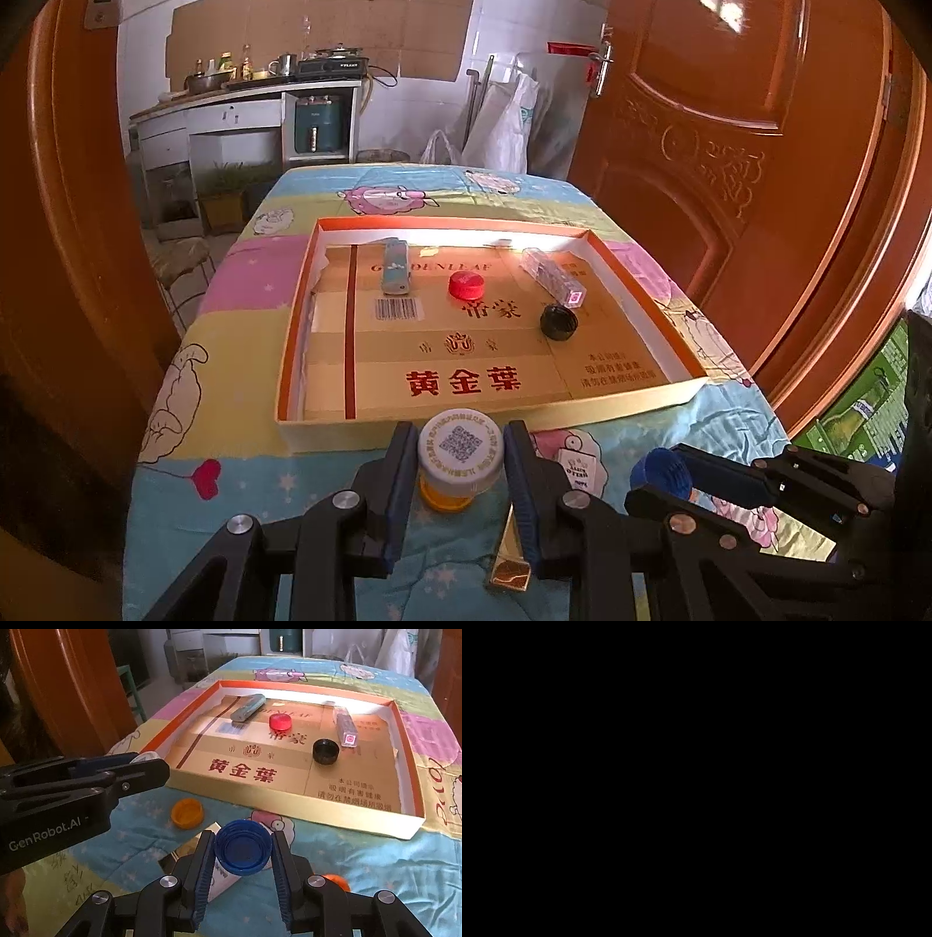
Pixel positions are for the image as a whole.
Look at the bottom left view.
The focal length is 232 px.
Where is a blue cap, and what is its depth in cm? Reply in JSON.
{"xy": [244, 852], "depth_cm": 11.5}
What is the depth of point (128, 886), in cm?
16.8
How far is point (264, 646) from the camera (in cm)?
156.4
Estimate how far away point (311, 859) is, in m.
0.172
